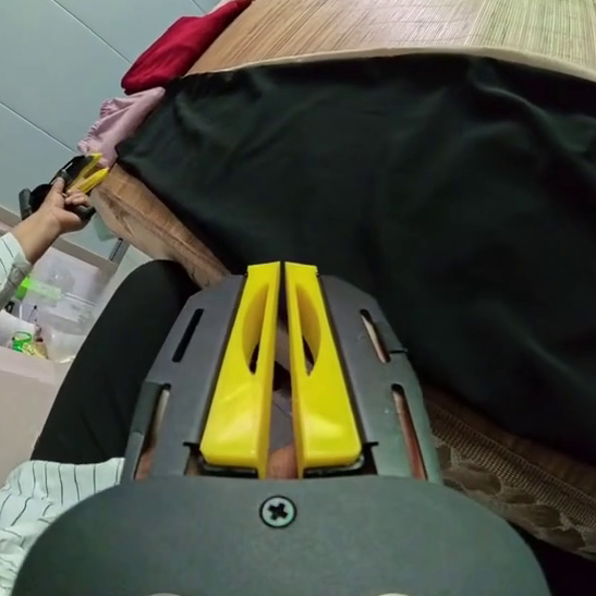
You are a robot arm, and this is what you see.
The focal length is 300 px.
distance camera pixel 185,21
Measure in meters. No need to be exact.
Roughly 0.72 meters.
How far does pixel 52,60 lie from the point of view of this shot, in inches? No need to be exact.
Approximately 35 inches.
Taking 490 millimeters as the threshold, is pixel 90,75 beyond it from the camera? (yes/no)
Yes.
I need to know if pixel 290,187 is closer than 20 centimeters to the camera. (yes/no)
No.
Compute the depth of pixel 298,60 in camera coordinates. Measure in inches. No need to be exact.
Somewhere near 14 inches.
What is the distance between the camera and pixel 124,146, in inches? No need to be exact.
Roughly 23 inches.
